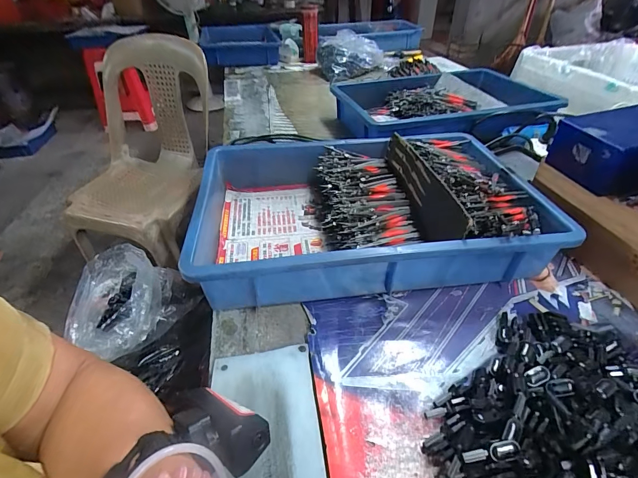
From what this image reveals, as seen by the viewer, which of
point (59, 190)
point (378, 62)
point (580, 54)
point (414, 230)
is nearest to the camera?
point (414, 230)

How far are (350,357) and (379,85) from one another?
0.717 m

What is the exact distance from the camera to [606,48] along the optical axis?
1017 mm

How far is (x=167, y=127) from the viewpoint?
3.980ft

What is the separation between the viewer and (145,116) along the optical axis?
2.519 m

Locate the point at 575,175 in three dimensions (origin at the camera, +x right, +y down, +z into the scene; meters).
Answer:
(0.321, -0.079, 0.430)

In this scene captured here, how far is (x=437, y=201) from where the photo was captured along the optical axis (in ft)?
1.432

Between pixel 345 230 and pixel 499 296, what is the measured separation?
20.0cm

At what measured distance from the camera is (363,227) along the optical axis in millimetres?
421

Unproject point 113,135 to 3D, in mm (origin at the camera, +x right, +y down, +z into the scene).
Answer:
(-732, -370, 1229)

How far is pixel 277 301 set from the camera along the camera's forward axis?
387mm

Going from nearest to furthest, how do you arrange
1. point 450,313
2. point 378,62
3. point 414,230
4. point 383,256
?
point 383,256 → point 450,313 → point 414,230 → point 378,62

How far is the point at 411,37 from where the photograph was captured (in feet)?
4.743

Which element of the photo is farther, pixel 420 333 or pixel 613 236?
pixel 613 236

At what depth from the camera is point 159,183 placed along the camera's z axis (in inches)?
44.96

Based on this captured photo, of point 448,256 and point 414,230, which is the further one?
point 414,230

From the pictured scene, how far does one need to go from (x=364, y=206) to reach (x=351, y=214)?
0.079 feet

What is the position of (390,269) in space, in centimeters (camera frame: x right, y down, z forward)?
(7.9, 3.4, 38.2)

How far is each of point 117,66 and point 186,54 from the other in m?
0.287

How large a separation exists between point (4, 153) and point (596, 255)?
2.970m

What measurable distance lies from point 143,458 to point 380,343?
235mm

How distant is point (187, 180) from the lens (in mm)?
1137
